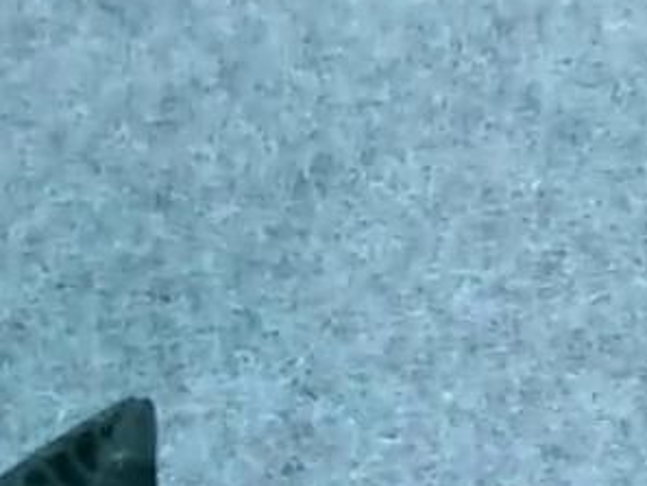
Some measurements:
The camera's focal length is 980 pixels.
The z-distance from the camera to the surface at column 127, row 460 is 108 mm.
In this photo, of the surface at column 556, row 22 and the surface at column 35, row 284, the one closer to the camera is the surface at column 35, row 284.
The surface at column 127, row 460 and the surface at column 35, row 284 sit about 73 mm from each other.
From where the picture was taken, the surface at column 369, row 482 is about 182 mm away.
